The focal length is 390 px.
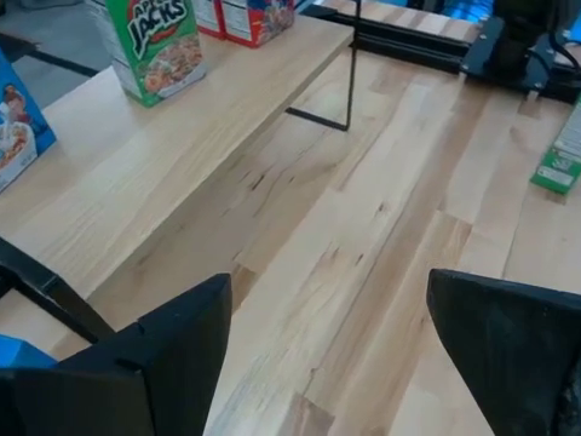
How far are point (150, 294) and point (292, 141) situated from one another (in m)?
0.281

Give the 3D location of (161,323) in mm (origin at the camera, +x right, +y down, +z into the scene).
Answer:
(-24, 20, 74)

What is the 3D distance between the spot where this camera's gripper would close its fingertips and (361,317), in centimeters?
31.4

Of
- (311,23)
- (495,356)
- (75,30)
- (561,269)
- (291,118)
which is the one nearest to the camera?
(495,356)

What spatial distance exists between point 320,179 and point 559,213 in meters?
0.290

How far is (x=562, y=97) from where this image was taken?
588mm

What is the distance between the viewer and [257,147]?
55.5cm

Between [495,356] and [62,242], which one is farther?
[62,242]

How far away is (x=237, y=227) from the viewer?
0.473m

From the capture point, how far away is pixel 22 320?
0.414m

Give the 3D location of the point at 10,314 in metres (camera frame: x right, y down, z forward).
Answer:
(-0.301, 0.103, 0.418)

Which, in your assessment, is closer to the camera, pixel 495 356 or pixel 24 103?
pixel 495 356

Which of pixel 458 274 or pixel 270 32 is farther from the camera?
pixel 270 32

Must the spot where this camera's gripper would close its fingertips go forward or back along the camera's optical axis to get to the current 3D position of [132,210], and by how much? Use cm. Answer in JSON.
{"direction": "forward", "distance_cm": 18.0}

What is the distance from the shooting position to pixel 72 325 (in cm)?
40.5

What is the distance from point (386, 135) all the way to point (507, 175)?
0.548 ft

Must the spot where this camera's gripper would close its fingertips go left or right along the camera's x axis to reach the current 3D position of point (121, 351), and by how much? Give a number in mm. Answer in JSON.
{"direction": "left", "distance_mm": 38}

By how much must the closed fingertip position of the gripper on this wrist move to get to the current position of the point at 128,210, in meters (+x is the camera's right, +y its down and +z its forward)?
(-0.130, -0.026, 0.180)

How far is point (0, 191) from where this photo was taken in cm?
30.2

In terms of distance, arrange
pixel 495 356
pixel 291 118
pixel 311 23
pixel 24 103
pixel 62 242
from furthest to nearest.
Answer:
pixel 291 118
pixel 311 23
pixel 24 103
pixel 62 242
pixel 495 356

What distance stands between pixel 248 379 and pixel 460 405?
0.199 metres

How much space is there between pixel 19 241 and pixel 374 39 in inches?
24.96

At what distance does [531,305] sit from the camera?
0.227 ft

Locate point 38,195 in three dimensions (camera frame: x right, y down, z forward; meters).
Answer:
(-0.194, -0.017, 0.300)

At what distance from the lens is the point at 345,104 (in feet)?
1.972

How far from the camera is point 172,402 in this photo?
68 mm

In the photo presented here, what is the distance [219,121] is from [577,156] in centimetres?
39.9
